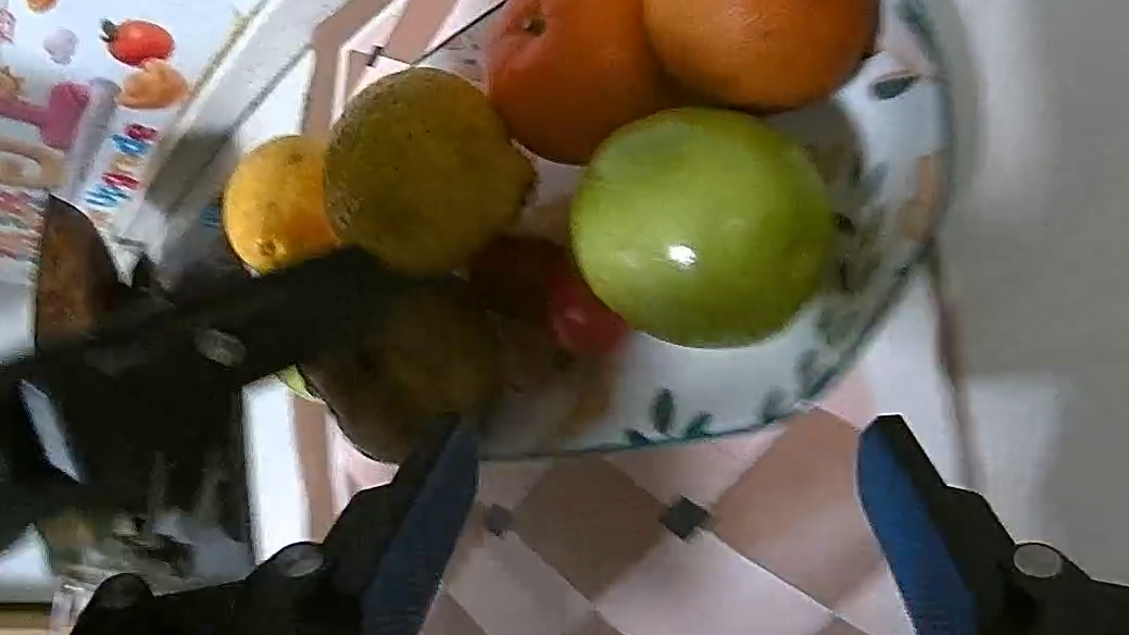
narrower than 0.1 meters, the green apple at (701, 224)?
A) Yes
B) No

A) Yes

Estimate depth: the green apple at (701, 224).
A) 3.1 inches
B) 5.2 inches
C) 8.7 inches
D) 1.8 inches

B) 5.2 inches

